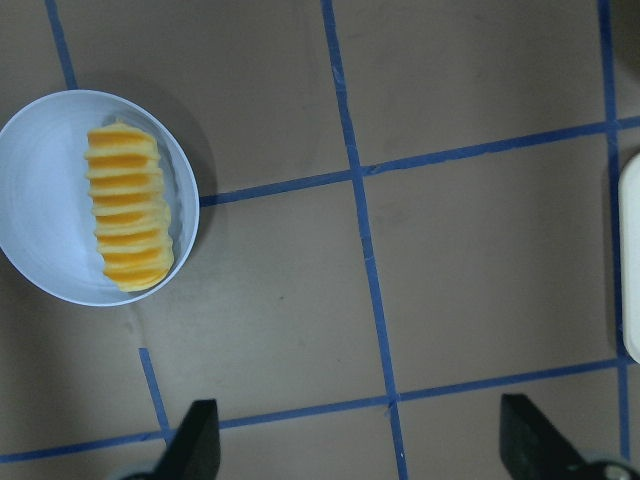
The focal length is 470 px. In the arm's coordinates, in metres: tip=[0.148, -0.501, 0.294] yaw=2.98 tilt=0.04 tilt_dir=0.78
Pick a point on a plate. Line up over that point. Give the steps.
Plate: pixel (47, 224)
Going straight down, the gripper lands at: (342, 254)
Offset right in the picture ≈ -0.287 m
Offset up in the picture ≈ 0.035 m
Picture right, in the arm's axes = (cos(yaw), sin(yaw)) = (cos(2.98), sin(2.98)) = (-0.987, 0.161)
Picture up, in the arm's axes = (-sin(yaw), cos(yaw)) = (-0.161, -0.987)
Move = offset right × picture right + offset up × picture up = -0.287 × (-0.987, 0.161) + 0.035 × (-0.161, -0.987) = (0.278, -0.081) m
Target = tip + move = (0.148, -0.501) + (0.278, -0.081) = (0.426, -0.582) m
Distance to move = √(0.278² + (-0.081)²) = 0.290 m
Lined up before the move (within 0.02 m)? 0.290 ≥ 0.02, so no
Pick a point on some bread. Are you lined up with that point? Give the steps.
Bread: pixel (132, 212)
Going straight down, the gripper lands at: (342, 254)
Offset right in the picture ≈ -0.185 m
Offset up in the picture ≈ 0.048 m
Picture right, in the arm's axes = (cos(yaw), sin(yaw)) = (cos(2.98), sin(2.98)) = (-0.987, 0.161)
Picture up, in the arm's axes = (-sin(yaw), cos(yaw)) = (-0.161, -0.987)
Move = offset right × picture right + offset up × picture up = -0.185 × (-0.987, 0.161) + 0.048 × (-0.161, -0.987) = (0.175, -0.077) m
Target = tip + move = (0.148, -0.501) + (0.175, -0.077) = (0.323, -0.578) m
Distance to move = √(0.175² + (-0.077)²) = 0.191 m
Lined up (within 0.02 m)? 0.191 ≥ 0.02, so no
